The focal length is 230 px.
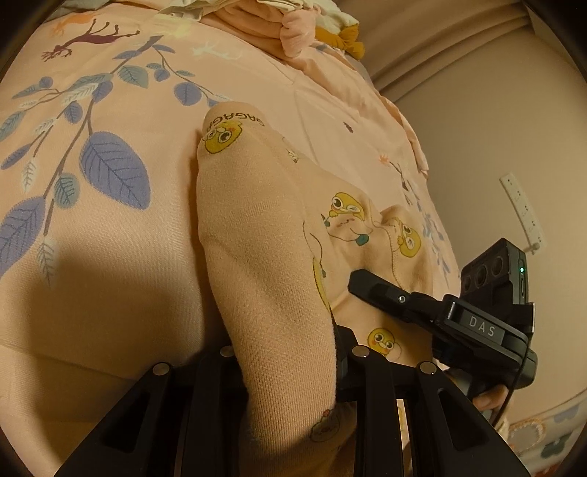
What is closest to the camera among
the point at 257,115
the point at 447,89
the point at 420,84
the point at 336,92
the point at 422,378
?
the point at 422,378

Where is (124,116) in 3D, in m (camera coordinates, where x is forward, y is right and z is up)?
(0.088, -0.101, 0.081)

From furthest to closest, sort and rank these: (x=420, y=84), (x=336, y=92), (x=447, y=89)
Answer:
(x=420, y=84) > (x=447, y=89) > (x=336, y=92)

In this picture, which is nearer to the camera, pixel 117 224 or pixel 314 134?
pixel 117 224

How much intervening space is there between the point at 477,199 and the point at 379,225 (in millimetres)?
1151

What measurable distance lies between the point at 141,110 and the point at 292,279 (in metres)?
0.14

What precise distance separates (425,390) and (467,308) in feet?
0.22

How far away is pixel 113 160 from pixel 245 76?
206 mm

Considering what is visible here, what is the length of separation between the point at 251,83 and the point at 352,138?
0.653ft

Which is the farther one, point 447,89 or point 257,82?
point 447,89

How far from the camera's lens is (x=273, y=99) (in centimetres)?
21.8

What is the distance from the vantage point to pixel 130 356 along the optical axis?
6.1 cm

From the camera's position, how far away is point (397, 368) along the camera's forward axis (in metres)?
0.07

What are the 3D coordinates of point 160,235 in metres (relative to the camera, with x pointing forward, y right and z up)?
(0.085, -0.057, 0.007)

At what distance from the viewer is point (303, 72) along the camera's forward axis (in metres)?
0.37

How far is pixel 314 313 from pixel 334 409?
37 millimetres

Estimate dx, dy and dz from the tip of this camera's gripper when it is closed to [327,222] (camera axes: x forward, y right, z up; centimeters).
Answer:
(1.5, 2.2, 5.4)

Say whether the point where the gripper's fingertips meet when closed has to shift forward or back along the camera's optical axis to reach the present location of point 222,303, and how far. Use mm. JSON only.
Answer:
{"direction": "back", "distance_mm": 54}

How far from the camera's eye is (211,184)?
0.09 m

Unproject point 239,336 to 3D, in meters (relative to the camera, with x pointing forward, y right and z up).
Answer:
(0.070, -0.018, -0.028)

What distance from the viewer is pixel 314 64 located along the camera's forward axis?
0.36 m

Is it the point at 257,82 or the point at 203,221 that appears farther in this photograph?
the point at 257,82

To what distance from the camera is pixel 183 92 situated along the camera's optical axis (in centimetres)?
12.8

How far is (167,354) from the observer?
0.233 feet

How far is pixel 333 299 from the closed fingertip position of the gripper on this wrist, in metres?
0.03

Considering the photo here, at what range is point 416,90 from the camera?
3.736 feet

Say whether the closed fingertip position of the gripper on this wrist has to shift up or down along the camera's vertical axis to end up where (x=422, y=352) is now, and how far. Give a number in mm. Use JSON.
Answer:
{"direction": "down", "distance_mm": 39}
